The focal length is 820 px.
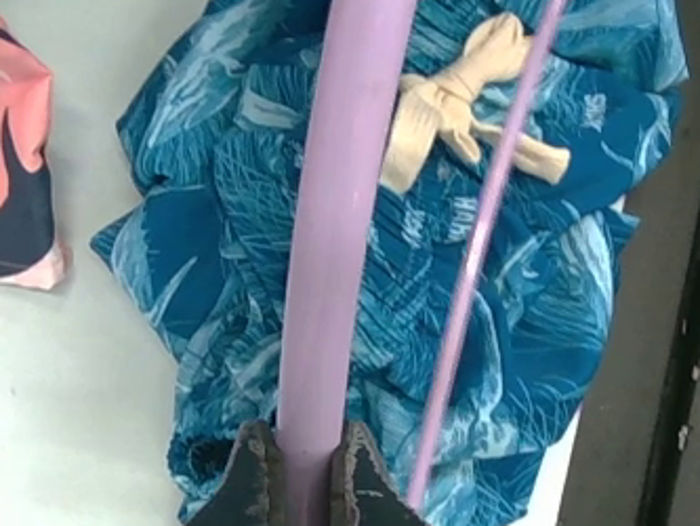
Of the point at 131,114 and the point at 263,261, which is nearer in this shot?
the point at 263,261

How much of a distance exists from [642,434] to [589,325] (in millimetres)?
79

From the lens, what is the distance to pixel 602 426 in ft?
1.149

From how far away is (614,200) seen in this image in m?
0.324

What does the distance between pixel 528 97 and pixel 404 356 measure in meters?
0.118

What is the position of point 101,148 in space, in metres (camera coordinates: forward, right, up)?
(0.388, -0.117, 0.053)

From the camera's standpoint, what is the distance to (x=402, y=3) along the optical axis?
111mm

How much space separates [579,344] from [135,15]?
25.7 centimetres

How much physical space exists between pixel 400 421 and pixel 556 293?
7.8cm

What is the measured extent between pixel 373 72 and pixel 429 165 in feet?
0.667

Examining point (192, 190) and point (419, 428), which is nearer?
point (419, 428)

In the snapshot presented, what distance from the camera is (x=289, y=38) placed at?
1.151 feet

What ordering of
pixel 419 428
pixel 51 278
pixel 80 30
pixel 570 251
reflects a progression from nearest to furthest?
pixel 419 428, pixel 570 251, pixel 51 278, pixel 80 30

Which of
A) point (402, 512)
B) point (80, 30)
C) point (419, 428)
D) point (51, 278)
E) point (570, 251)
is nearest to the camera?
point (402, 512)

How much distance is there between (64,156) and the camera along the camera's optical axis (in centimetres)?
38.9

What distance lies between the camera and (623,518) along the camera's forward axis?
342 millimetres

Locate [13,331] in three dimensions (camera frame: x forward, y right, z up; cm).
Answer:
(37.3, -15.6, -3.2)

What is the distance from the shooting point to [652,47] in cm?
35.0

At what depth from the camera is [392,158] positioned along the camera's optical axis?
0.294m

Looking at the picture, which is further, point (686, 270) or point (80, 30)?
point (80, 30)

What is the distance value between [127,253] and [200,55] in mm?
84

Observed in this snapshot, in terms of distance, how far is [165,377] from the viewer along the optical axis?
36.3 centimetres

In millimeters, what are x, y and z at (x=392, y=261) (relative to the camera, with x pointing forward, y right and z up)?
(287, 14, 0)
